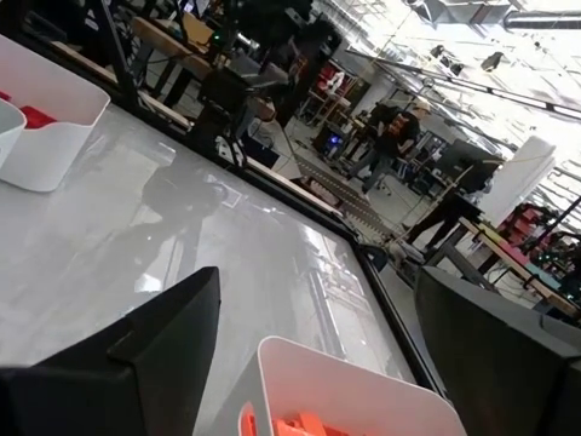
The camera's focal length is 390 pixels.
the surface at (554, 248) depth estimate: 252.4 centimetres
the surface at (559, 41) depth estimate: 376.1 centimetres
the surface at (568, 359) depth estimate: 5.9 centimetres
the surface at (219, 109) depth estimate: 70.0 centimetres
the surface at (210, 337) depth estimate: 9.5 centimetres
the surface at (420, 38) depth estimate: 420.8 centimetres
